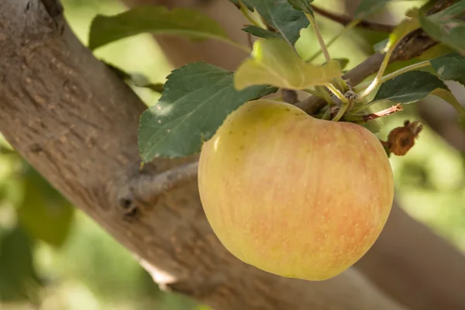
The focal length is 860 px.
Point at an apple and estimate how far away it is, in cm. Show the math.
Pixel: (294, 190)
Endpoints: (200, 156), (384, 222)
Size in pixels = √((384 - 200)² + (222 - 156)²) = 195 px
Actual size ≈ 7.6 cm
Depth = focal length · actual size / size in pixels = 860 · 7.6 / 195 = 33.5 cm
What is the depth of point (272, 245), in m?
0.34
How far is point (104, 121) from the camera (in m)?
0.45
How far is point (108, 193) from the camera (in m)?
0.45
